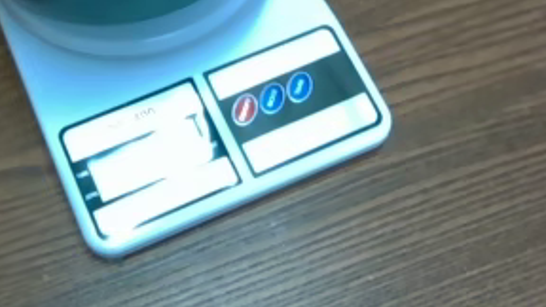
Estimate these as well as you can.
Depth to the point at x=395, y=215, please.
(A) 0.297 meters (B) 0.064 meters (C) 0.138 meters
A

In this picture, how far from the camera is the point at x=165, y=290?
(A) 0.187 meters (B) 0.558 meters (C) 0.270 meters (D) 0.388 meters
C

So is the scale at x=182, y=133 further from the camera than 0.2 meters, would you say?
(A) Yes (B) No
A

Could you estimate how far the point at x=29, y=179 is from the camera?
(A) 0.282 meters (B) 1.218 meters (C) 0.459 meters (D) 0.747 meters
A

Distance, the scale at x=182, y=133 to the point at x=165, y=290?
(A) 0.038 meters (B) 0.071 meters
B

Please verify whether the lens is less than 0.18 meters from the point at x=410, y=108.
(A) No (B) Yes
A

